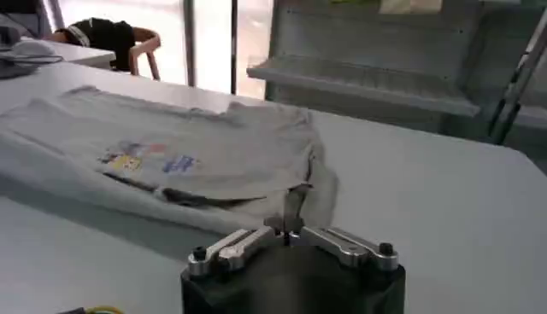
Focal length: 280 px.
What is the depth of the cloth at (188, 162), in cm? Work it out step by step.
Physical span ≈ 43.8 cm
Opposite edges: (6, 145), (334, 177)
Span in pixels = √((334 − 6)² + (177 − 145)²) = 330 px
Depth = focal length × physical span / span in pixels = 280 × 43.8 / 330 = 37.2 cm
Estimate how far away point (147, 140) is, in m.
0.43
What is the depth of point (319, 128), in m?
0.56
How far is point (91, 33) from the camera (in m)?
1.75
